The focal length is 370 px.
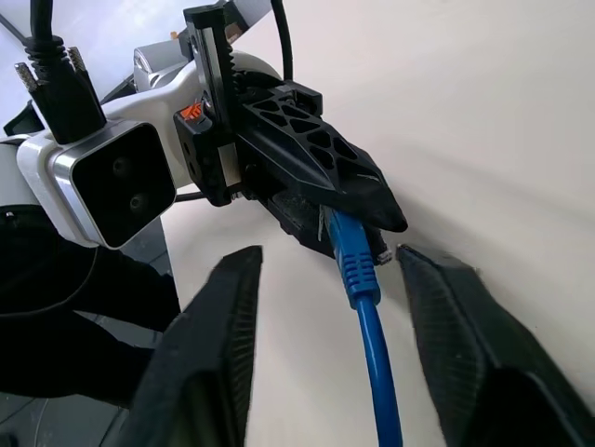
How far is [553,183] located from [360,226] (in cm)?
13.2

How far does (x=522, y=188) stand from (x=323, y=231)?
0.399 feet

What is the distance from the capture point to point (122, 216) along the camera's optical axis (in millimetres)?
152

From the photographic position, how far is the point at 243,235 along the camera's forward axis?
0.943 feet

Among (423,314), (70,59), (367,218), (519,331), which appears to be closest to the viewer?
(519,331)

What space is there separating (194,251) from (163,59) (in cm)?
17.7

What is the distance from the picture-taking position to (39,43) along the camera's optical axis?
13.0 centimetres

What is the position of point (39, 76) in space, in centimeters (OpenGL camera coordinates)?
(-9.3, 5.4, -13.3)

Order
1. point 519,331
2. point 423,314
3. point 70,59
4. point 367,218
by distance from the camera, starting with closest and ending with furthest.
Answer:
point 519,331 < point 423,314 < point 367,218 < point 70,59

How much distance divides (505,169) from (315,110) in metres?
0.115

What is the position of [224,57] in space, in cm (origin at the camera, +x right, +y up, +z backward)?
(-2.6, 6.3, -13.8)

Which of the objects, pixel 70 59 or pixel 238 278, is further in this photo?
pixel 70 59

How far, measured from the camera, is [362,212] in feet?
0.359

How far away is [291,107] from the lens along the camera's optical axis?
0.145 meters

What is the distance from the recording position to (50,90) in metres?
0.134

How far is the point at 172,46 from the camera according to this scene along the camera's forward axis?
170 mm

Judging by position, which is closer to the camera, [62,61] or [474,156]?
[62,61]

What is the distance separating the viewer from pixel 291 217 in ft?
0.498

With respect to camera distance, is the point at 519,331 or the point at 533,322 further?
the point at 533,322

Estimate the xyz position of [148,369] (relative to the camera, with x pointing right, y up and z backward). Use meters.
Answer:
(-0.026, -0.026, -0.065)

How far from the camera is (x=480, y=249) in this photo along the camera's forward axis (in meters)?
0.183

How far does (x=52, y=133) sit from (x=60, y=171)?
0.75 inches
